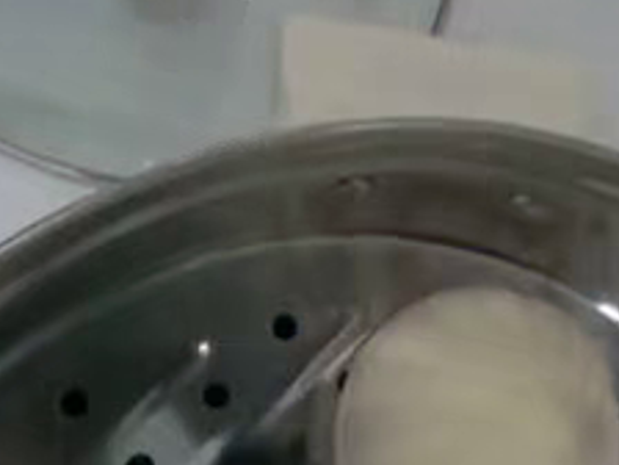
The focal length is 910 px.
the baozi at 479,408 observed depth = 26 cm.
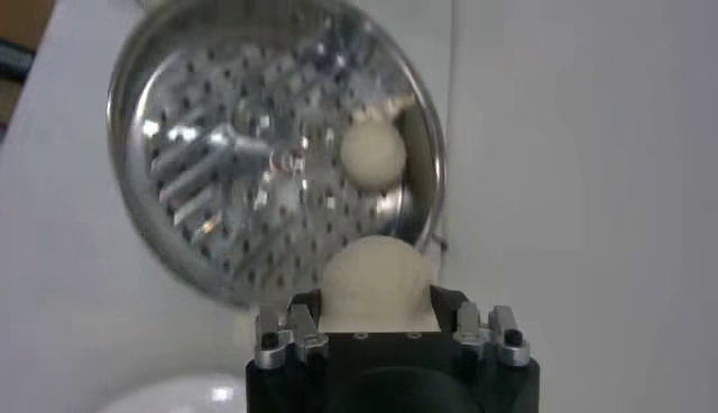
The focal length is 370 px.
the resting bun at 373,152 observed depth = 39 cm.
